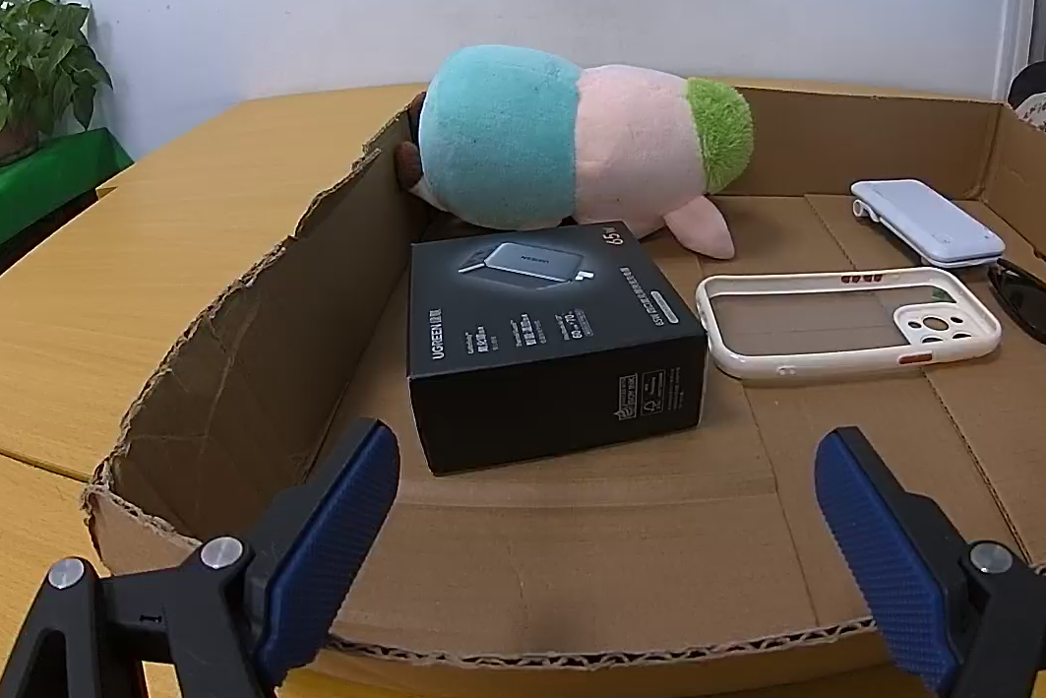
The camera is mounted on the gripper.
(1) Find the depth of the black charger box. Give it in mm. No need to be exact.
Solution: 193
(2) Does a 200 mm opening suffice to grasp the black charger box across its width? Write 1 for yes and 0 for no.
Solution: 1
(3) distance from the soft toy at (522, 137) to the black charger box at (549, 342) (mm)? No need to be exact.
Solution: 140
